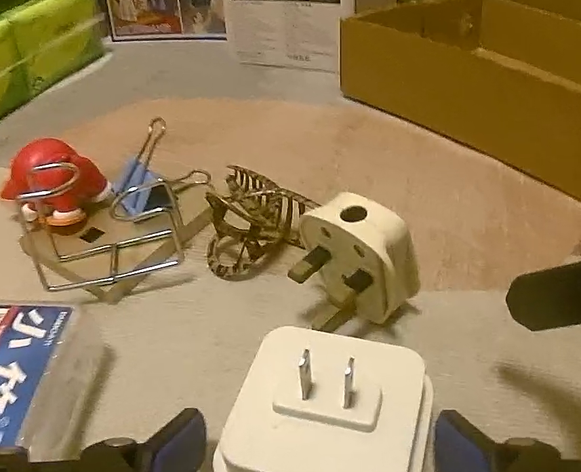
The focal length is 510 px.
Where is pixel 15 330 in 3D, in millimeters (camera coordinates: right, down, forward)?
(-105, 33, 170)

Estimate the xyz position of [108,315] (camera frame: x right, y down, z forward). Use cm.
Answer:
(-8.3, 3.5, 21.8)

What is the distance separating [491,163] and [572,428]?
191 mm

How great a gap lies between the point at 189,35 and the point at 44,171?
1.221 ft

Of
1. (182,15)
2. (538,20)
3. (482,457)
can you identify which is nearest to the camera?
(482,457)

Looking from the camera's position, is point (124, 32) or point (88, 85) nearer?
point (88, 85)

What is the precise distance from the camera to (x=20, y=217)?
0.29 metres

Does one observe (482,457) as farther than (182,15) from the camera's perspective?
No

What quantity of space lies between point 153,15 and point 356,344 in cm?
54.1

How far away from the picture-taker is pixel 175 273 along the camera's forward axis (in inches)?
9.35

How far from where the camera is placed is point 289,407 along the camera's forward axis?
139 mm

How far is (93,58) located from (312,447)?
0.54m

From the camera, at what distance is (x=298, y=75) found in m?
0.44

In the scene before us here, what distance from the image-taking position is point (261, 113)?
37.3 centimetres

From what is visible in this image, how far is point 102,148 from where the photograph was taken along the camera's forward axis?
35.2cm

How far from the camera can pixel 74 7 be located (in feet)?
1.60

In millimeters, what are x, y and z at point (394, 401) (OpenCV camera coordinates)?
(31, 49, 142)

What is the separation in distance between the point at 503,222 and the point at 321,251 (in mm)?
120

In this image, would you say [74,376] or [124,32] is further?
[124,32]

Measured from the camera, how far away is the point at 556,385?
17.1cm

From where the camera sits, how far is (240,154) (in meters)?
0.32

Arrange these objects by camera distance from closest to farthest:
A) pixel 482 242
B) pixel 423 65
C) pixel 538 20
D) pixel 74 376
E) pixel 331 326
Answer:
pixel 74 376 < pixel 331 326 < pixel 482 242 < pixel 423 65 < pixel 538 20

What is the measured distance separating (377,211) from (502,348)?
0.08 m
